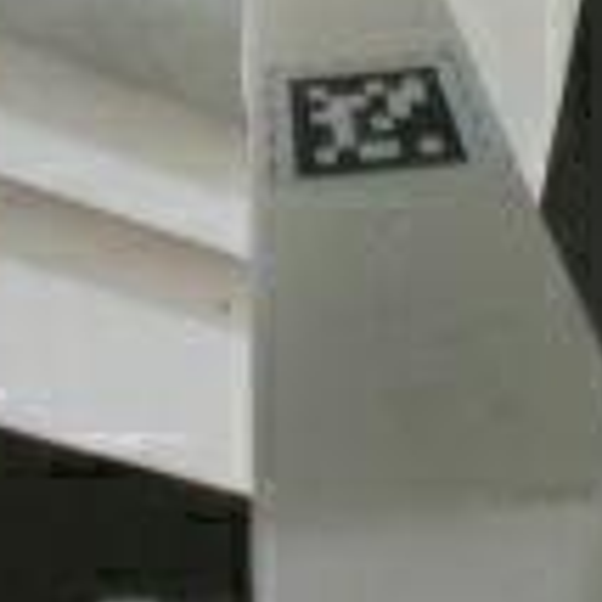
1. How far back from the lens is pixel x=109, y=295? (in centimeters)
17.6 centimeters
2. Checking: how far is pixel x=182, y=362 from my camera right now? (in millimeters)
179 millimeters
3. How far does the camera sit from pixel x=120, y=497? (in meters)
0.221 meters
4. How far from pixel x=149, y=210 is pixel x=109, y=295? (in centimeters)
1.2 centimeters
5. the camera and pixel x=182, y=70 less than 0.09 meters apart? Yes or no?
No
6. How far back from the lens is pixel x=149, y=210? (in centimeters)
17.7 centimeters
